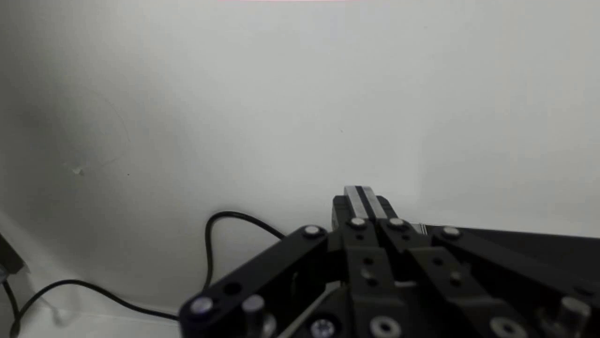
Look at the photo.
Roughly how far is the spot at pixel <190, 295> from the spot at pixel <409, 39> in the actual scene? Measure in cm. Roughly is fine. About 48 cm
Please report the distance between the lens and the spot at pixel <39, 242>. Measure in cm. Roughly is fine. About 49 cm
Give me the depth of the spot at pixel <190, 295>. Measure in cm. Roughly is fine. About 52 cm
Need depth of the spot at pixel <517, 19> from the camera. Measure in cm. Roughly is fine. About 23 cm
